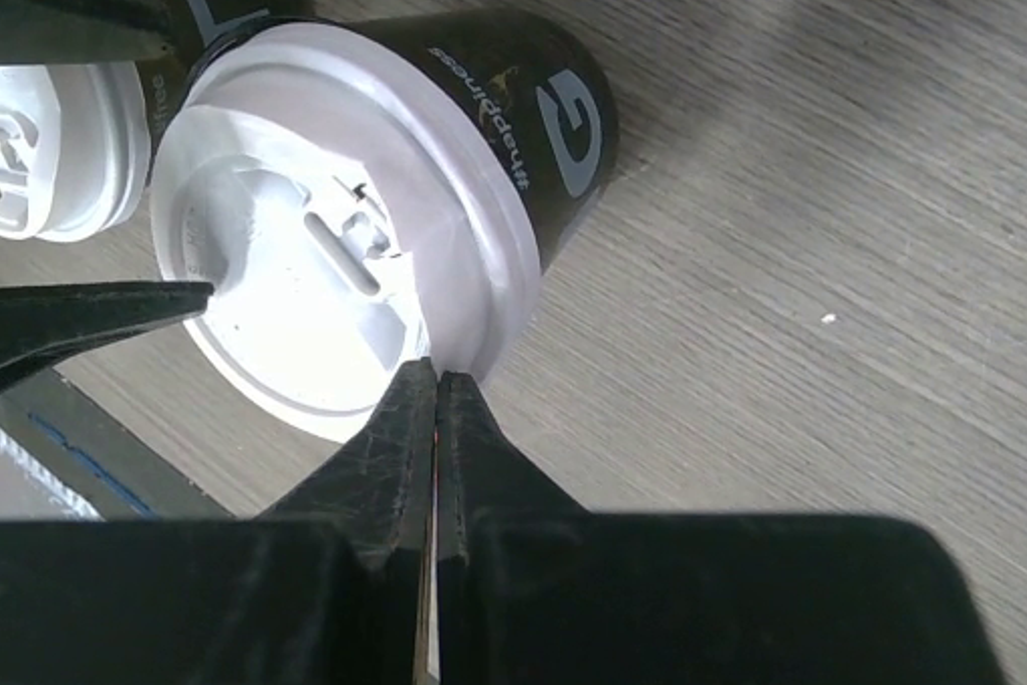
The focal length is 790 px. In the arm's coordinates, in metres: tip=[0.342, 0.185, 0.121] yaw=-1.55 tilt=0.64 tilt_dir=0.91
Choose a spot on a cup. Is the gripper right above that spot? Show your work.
Cup: at (37, 152)
Spot straight below the gripper: (623, 205)
Offset right in the picture ~ -0.118 m
Offset up in the picture ~ 0.024 m
Picture right, in the arm's axes = (cos(yaw), sin(yaw)) = (cos(-1.55), sin(-1.55)) = (0.021, -1.000)
Picture up, in the arm's axes = (-sin(yaw), cos(yaw)) = (1.000, 0.021)
Move = offset right * picture right + offset up * picture up = -0.118 * (0.021, -1.000) + 0.024 * (1.000, 0.021) = (0.022, 0.119) m
Goal = tip + move = (0.342, 0.185) + (0.022, 0.119) = (0.364, 0.304) m
Length of the move = sqrt(0.022**2 + 0.119**2) = 0.121 m
Lined up (within 0.02 m)? 0.121 >= 0.02, so no
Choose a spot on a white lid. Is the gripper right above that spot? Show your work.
White lid: at (301, 200)
Spot straight below the gripper: (623, 205)
Offset right in the picture ~ -0.030 m
Offset up in the picture ~ 0.031 m
Picture right, in the arm's axes = (cos(yaw), sin(yaw)) = (cos(-1.55), sin(-1.55)) = (0.021, -1.000)
Picture up, in the arm's axes = (-sin(yaw), cos(yaw)) = (1.000, 0.021)
Move = offset right * picture right + offset up * picture up = -0.030 * (0.021, -1.000) + 0.031 * (1.000, 0.021) = (0.030, 0.031) m
Goal = tip + move = (0.342, 0.185) + (0.030, 0.031) = (0.372, 0.216) m
Length of the move = sqrt(0.030**2 + 0.031**2) = 0.043 m
Lined up (within 0.02 m)? 0.043 >= 0.02, so no
